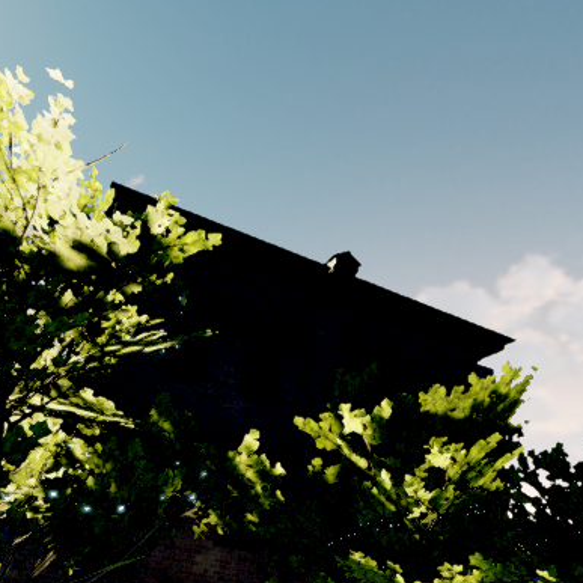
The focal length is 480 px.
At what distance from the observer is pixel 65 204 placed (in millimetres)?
3938

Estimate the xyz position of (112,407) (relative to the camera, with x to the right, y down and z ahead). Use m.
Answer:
(-3.11, 2.02, 7.96)

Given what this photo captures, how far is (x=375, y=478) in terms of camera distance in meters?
6.74

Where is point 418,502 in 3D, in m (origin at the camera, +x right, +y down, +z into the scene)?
(1.67, 2.85, 6.43)

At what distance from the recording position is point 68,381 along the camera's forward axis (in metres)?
7.87

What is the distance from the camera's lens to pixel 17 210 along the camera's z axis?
4.10m

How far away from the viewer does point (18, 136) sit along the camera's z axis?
3.71 metres

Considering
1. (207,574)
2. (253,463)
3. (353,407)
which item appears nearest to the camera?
(253,463)

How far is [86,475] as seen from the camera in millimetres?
5033

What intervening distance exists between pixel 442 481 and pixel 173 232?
5920 mm

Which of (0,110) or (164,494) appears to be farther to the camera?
(164,494)

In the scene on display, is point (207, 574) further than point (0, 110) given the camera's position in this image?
Yes

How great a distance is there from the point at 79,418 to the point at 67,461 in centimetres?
161

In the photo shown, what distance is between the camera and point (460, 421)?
25.2ft

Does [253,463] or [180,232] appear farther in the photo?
[253,463]

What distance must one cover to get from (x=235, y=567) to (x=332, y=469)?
12.4 ft

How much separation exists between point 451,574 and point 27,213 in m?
5.86

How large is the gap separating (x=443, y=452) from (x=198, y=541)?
18.1ft

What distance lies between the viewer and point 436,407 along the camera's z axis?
24.1 ft

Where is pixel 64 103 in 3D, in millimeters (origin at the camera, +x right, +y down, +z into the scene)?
(-1663, -1353, 3475)

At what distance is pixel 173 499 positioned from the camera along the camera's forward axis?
8969 mm

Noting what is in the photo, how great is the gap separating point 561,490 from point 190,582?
7504 millimetres

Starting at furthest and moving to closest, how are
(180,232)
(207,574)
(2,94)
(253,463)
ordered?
(207,574) → (253,463) → (180,232) → (2,94)
